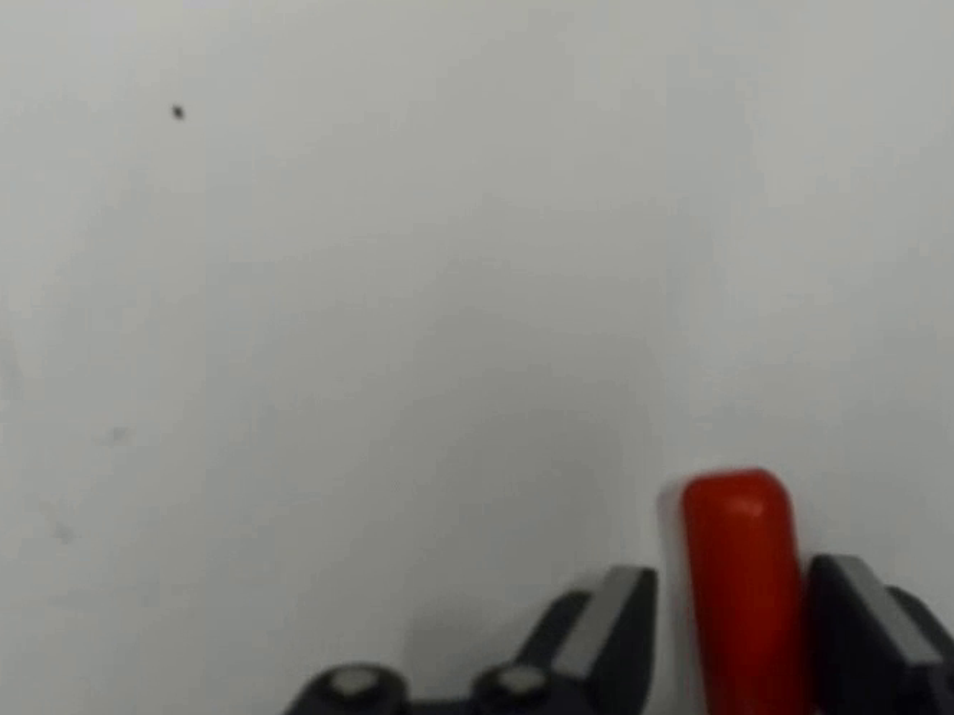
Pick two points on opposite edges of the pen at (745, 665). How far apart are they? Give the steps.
Physical size ≈ 1.7 cm
Edges: (696, 672), (809, 657)
Size in the image = √((809 - 696)² + (672 - 657)²) = 114 px
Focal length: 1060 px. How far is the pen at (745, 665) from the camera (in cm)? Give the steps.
Depth = focal length · physical size / size in the image = 1060 · 1.7 / 114 = 15.8 cm
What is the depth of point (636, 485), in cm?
16.4
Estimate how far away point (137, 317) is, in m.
0.15
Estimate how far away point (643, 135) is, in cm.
16.0
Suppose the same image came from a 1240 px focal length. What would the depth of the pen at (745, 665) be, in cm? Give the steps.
Depth = focal length · physical size / size in the image = 1240 · 1.7 / 114 = 18.5 cm
